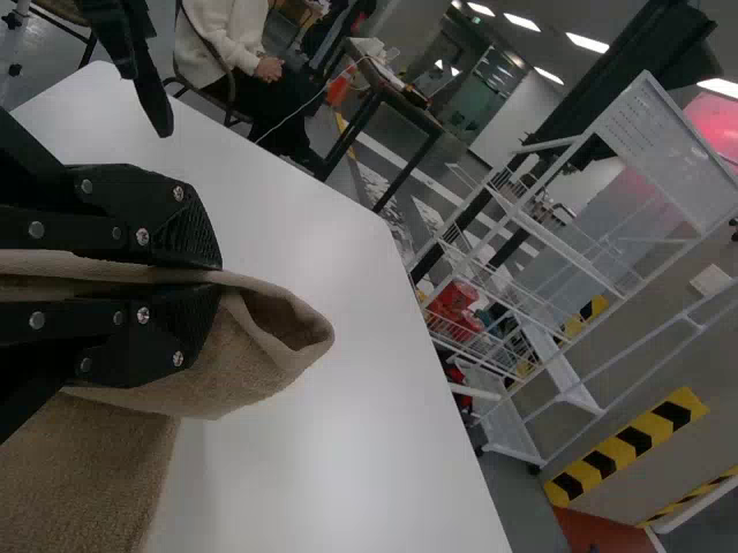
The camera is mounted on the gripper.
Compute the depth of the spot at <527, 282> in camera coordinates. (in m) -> ~2.77 m
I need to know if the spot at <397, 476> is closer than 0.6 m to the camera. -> Yes
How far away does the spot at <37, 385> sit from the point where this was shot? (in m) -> ~0.11 m
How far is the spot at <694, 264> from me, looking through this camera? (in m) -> ~2.00 m
